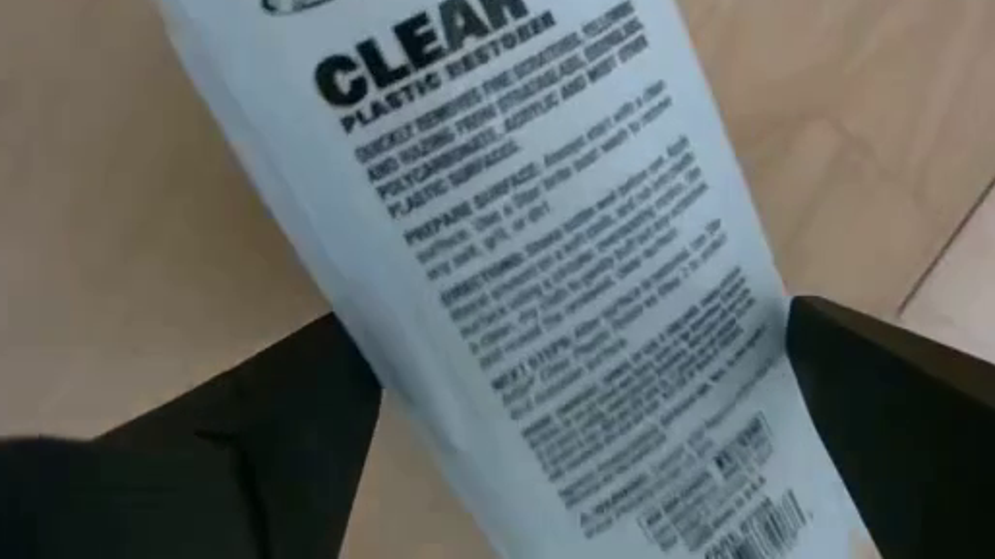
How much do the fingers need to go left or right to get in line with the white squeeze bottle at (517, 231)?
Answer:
1.3 centimeters to the left.
